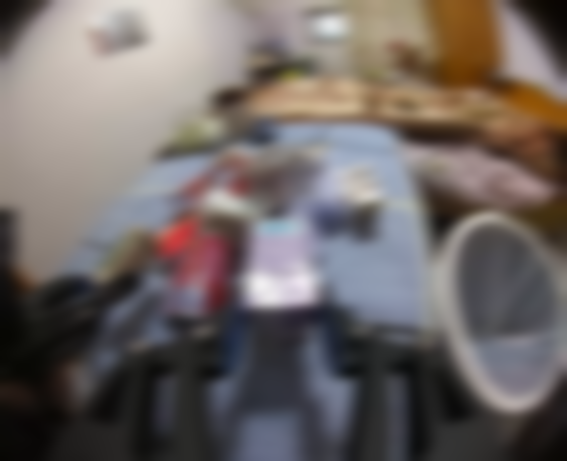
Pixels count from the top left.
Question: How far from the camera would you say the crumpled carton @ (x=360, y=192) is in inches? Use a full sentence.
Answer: The crumpled carton @ (x=360, y=192) has a depth from the camera of 8.7 in.

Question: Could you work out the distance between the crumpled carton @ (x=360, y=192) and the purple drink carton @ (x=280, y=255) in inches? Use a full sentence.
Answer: The distance from the crumpled carton @ (x=360, y=192) to the purple drink carton @ (x=280, y=255) is 5.7 in.

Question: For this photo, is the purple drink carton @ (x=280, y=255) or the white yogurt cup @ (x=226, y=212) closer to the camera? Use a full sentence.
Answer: Weighing the purple drink carton @ (x=280, y=255) against the white yogurt cup @ (x=226, y=212) for camera distance, the nearer is the purple drink carton.

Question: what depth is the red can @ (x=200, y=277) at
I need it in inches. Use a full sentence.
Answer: From the lens, the red can @ (x=200, y=277) is about 6.2 in away.

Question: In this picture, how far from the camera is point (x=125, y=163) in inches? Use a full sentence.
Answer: The distance between the lens and point (x=125, y=163) is 43.8 in.

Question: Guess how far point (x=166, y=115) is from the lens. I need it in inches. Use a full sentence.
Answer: The distance between the lens and point (x=166, y=115) is 51.3 in.

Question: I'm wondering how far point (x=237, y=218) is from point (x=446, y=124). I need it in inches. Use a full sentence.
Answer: The Euclidean distance from point (x=446, y=124) to point (x=237, y=218) measures 24.7 in.

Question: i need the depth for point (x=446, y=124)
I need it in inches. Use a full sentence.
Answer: The range from the camera to point (x=446, y=124) is 16.3 in.

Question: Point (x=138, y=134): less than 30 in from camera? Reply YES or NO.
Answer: NO.

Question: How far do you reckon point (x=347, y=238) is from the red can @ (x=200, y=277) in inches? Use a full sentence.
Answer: The 3D distance between point (x=347, y=238) and the red can @ (x=200, y=277) comes to 5.8 in.

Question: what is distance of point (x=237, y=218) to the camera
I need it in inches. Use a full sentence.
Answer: Point (x=237, y=218) is at a depth of 7.7 in.

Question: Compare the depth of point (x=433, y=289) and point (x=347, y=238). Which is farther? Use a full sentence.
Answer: Checking point (x=433, y=289) against point (x=347, y=238), the farther from the camera turns out to be point (x=347, y=238).

